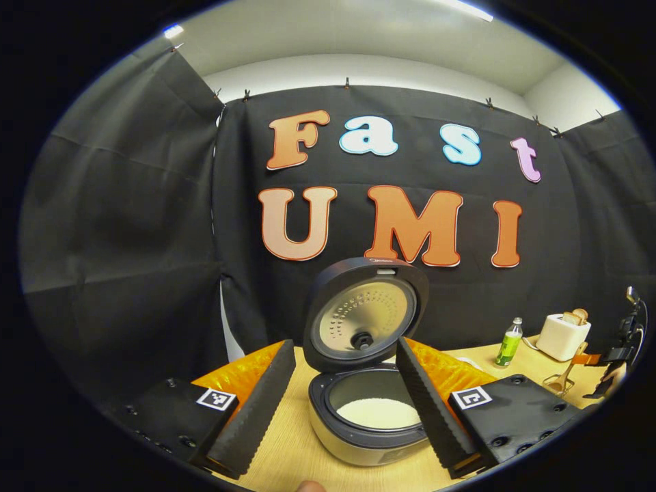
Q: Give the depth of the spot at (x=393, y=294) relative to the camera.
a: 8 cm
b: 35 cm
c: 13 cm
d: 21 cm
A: b
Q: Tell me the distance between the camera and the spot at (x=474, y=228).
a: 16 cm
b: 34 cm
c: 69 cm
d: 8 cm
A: c
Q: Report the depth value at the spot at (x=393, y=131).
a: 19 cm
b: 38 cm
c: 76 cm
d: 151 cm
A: c
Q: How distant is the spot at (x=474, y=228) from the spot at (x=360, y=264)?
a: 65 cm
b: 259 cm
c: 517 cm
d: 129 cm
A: a
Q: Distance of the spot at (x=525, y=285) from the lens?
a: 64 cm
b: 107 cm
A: a
